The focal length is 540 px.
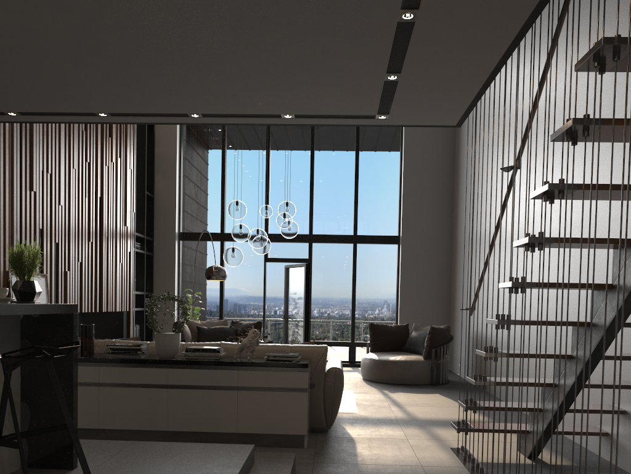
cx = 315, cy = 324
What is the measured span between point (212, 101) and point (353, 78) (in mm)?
1097

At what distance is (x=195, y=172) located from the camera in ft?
34.5

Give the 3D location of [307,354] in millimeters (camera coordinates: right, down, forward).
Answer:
(-74, 263, 4793)

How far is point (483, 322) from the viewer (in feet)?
25.9

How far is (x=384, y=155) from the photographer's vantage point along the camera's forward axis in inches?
408

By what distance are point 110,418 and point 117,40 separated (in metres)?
2.82

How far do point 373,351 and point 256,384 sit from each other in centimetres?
481

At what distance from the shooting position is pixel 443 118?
420cm

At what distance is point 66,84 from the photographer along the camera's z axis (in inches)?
146

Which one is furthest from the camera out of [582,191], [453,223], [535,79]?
[453,223]

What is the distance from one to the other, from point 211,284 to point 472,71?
25.8ft

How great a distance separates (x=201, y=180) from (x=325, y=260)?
2869mm

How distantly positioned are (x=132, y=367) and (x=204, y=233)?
640 cm

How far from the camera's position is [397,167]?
34.0 feet

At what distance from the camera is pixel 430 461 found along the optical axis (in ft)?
13.5

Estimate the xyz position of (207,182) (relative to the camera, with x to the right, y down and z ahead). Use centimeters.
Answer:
(-211, -277, 1051)

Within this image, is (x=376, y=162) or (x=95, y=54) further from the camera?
(x=376, y=162)

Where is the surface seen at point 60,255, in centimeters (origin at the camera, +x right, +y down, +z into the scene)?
(-308, -84, 649)

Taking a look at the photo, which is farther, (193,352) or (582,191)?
(193,352)

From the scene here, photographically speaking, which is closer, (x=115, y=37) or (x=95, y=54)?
(x=115, y=37)

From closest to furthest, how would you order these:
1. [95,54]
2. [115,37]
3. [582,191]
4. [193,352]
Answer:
[582,191], [115,37], [95,54], [193,352]

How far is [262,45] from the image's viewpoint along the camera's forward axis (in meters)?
3.09

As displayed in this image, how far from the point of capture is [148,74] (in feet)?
11.5
